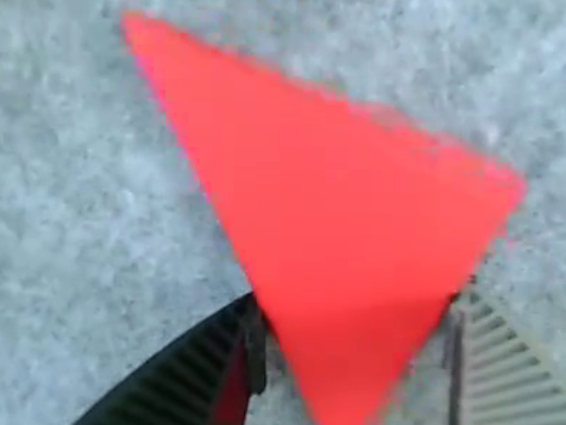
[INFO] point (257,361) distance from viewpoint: 116 millimeters
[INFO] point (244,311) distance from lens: 117 millimeters
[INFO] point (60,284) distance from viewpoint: 119 millimeters
